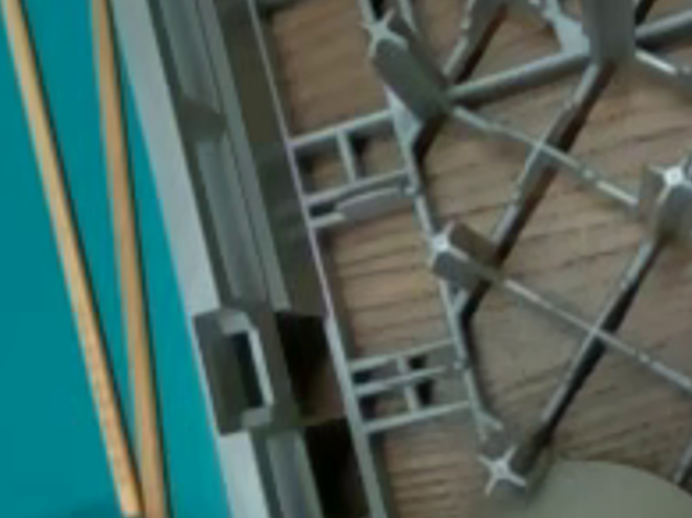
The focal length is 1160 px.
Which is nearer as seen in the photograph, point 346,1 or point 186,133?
point 186,133

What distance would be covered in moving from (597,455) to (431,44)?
0.433 feet

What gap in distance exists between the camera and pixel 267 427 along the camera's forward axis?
28.0 centimetres

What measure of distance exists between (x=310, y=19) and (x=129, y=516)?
0.172m

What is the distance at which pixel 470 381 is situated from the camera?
34.8cm

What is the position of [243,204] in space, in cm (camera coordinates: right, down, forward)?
(-2.9, -1.5, 31.2)

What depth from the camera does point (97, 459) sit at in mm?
381

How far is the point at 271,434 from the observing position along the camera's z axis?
28.1cm

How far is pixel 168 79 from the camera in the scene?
28.3 centimetres

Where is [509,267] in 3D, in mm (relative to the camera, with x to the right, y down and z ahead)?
(47, 3, 356)

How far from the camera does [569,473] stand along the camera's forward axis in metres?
0.319

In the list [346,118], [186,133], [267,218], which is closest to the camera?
[186,133]

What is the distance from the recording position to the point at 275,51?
14.72 inches

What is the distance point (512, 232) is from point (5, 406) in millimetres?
181

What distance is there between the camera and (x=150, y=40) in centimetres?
28.2

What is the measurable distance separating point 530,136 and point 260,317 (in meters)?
0.109

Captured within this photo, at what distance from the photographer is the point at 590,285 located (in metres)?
0.349

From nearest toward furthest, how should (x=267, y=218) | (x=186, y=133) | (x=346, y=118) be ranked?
(x=186, y=133)
(x=267, y=218)
(x=346, y=118)

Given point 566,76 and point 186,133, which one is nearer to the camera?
point 186,133

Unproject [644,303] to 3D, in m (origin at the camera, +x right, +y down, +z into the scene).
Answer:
(0.083, 0.013, 0.346)

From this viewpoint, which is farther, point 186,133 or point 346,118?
point 346,118

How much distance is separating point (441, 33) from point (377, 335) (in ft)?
0.310

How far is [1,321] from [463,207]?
0.163 m
